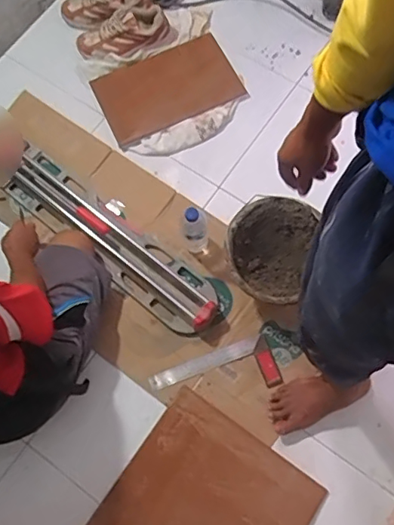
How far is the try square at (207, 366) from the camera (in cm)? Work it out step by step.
Opposite edges: (150, 385), (265, 340)
Physical size parallel to the image plane: about 30.0 cm
Size in the image = sqrt((265 - 150)^2 + (385 - 340)^2) = 123 px
Focal length: about 520 px
Depth = focal length * physical size / size in the image = 520 * 30.0 / 123 = 126.8 cm
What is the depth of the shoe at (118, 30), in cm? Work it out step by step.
Opposite edges: (78, 51), (166, 17)
Physical size parallel to the image plane: about 28.0 cm
Size in the image = sqrt((166 - 78)^2 + (51 - 17)^2) = 94 px
Depth = focal length * physical size / size in the image = 520 * 28.0 / 94 = 154.9 cm
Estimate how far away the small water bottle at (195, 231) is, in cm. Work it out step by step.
Opposite edges: (192, 206), (197, 256)
Physical size parallel to the image plane: about 12.3 cm
Size in the image = sqrt((197 - 192)^2 + (256 - 206)^2) = 50 px
Depth = focal length * physical size / size in the image = 520 * 12.3 / 50 = 127.9 cm
